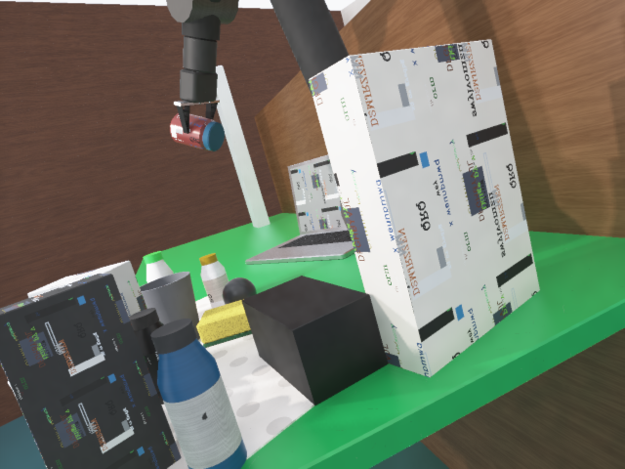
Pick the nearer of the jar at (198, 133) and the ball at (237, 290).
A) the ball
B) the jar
A
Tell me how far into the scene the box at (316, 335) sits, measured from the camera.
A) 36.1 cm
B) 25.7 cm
A
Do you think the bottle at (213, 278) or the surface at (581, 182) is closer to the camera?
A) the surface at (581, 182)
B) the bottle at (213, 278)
A
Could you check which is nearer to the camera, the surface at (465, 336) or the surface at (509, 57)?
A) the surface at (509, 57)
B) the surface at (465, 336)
B
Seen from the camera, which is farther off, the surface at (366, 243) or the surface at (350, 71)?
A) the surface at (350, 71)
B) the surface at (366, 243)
B
